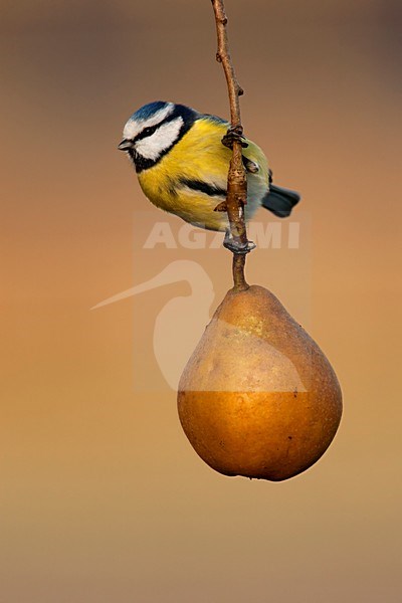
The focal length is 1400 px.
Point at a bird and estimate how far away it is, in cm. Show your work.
Position in the image: (198, 167)
Edges: (126, 123), (282, 217)
Apparent size = sqrt((282 - 126)**2 + (217 - 123)**2) = 182 px
Actual size ~ 9.6 cm
Depth = focal length * actual size / apparent size = 1400 * 9.6 / 182 = 73.8 cm
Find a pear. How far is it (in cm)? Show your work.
Position in the image: (258, 392)
Edges: (240, 291), (274, 480)
Apparent size = sqrt((274 - 240)**2 + (480 - 291)**2) = 192 px
Actual size ~ 8.4 cm
Depth = focal length * actual size / apparent size = 1400 * 8.4 / 192 = 61.2 cm
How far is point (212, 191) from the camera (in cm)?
72.3
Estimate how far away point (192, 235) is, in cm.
71.8
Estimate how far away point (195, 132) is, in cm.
73.8
